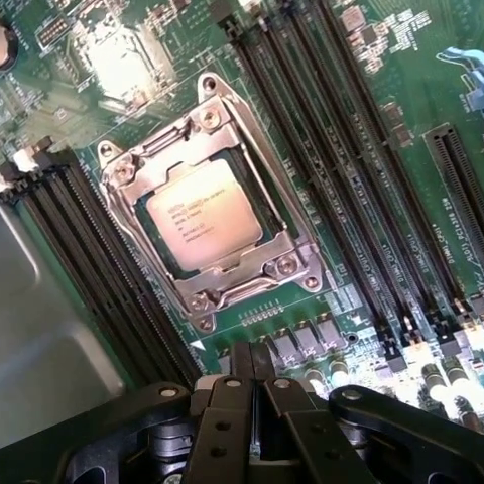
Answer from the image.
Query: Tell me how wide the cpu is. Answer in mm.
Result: 43 millimeters.
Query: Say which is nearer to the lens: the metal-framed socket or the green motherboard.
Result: The green motherboard.
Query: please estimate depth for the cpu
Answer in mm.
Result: 173 millimeters.
